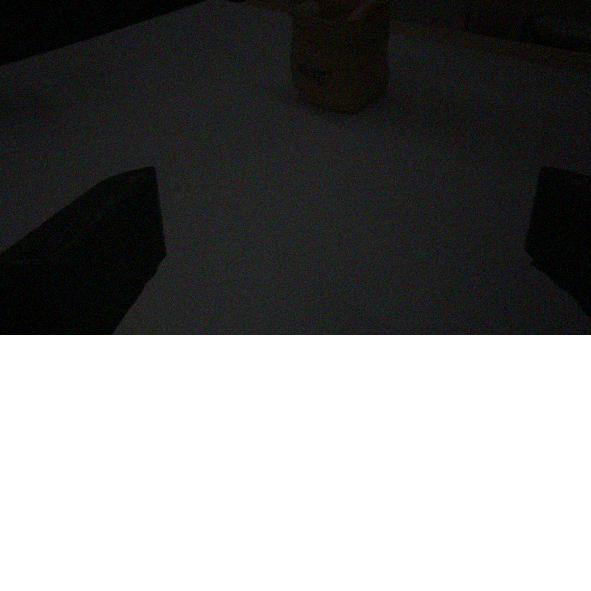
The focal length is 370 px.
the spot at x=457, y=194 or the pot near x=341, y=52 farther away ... the pot near x=341, y=52
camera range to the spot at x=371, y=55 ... 28 cm
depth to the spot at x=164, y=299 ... 19 cm
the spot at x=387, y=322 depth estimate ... 16 cm
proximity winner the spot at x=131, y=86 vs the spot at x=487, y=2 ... the spot at x=131, y=86
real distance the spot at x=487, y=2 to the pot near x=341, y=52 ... 131 cm
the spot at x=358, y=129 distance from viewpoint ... 29 cm
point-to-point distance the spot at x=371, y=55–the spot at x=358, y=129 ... 6 cm
